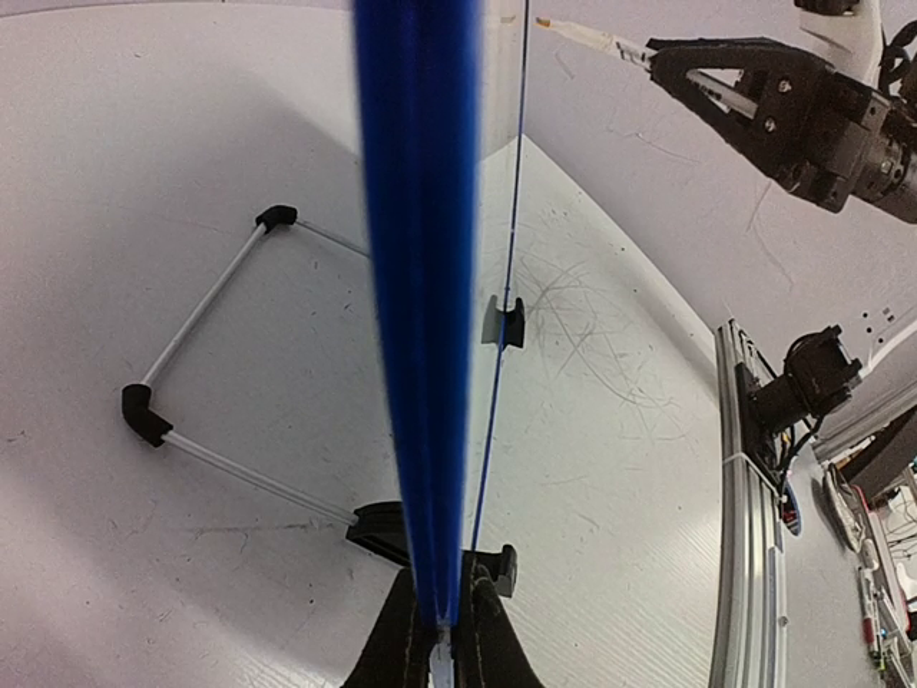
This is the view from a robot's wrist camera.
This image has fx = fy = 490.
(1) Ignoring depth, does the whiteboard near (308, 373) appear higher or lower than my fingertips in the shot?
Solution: higher
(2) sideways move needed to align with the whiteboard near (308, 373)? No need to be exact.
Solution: 7 centimeters left
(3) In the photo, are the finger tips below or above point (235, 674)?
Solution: above
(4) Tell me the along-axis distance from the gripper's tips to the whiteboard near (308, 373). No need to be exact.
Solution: 13 centimeters
